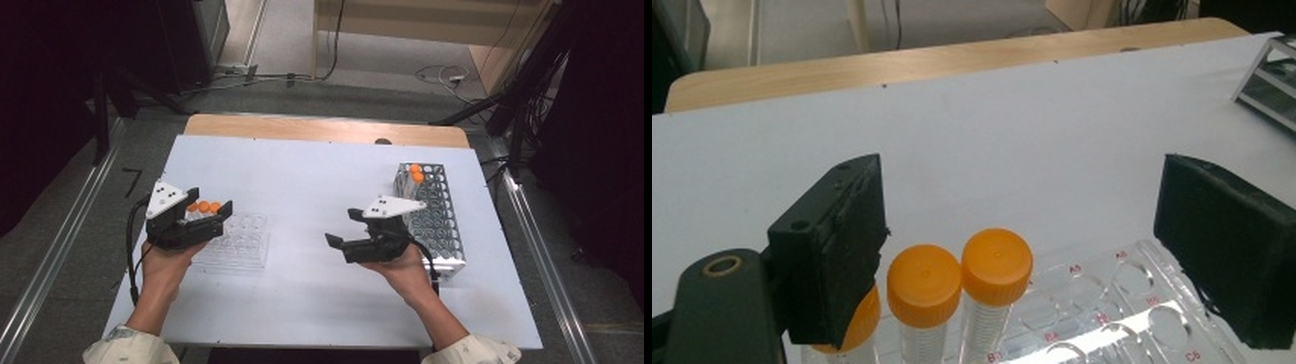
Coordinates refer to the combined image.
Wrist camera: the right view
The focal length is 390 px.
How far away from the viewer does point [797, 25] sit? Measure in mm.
1898 millimeters.
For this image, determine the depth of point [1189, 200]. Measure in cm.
9.2 centimeters.
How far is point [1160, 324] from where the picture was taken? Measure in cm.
15.8 centimeters.
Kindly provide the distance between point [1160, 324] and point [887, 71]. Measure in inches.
14.8 inches.
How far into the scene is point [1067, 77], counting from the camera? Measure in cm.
42.4 centimeters.
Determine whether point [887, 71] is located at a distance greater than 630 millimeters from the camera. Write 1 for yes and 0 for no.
0
